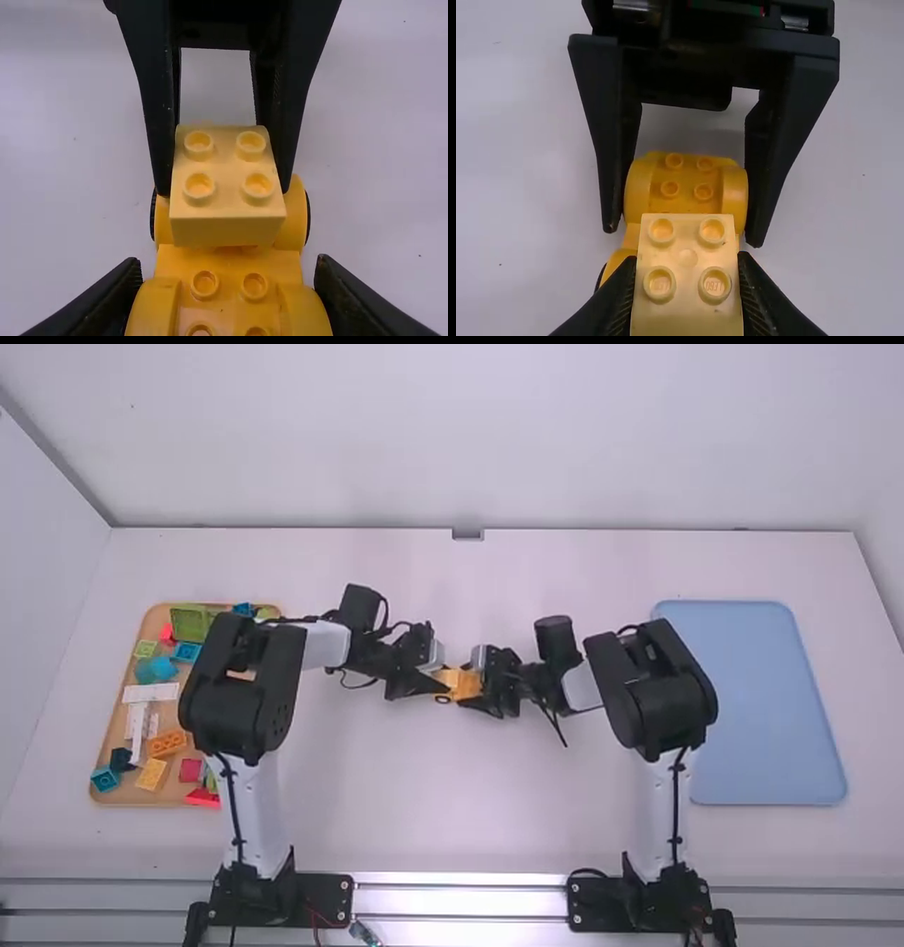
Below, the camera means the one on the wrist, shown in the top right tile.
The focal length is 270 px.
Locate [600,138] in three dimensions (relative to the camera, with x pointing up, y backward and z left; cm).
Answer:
(1.3, -11.0, 3.5)

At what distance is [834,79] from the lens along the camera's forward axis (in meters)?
0.102

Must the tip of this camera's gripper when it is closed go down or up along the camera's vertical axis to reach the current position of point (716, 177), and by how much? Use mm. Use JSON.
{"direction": "up", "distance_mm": 31}

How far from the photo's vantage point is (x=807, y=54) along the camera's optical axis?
102 millimetres

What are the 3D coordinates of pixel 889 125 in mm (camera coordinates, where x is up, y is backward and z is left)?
(31, -187, -141)

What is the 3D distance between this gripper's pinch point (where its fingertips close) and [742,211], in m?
0.038

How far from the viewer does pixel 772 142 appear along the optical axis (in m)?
0.110

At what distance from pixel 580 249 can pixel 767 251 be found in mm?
93

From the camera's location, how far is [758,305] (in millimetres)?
63

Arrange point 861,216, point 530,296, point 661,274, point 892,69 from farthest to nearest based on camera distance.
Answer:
1. point 892,69
2. point 861,216
3. point 530,296
4. point 661,274

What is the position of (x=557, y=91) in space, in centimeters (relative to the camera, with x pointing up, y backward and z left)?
(5.7, -19.6, 9.3)

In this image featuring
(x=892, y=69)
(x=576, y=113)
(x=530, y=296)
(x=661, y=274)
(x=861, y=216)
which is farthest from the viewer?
(x=892, y=69)

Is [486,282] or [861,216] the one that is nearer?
[486,282]

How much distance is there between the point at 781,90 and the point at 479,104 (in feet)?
0.645

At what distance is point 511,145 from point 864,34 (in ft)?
0.992

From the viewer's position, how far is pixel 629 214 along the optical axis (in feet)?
0.394

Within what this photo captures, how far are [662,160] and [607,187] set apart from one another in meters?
0.029

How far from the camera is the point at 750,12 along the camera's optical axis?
10.2 cm

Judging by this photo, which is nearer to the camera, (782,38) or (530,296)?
(782,38)

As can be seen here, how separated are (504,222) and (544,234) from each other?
0.024 meters

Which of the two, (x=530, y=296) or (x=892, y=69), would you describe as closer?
(x=530, y=296)

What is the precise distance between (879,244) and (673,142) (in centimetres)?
12.7

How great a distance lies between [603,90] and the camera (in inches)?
4.10

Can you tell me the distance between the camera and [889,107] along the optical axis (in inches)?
7.75

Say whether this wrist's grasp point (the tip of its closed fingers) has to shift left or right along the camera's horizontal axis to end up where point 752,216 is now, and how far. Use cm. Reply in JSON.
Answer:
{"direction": "right", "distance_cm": 2.9}

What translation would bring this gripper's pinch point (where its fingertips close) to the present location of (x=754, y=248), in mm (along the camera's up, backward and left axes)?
(-5, -44, -34)

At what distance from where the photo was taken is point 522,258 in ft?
0.434
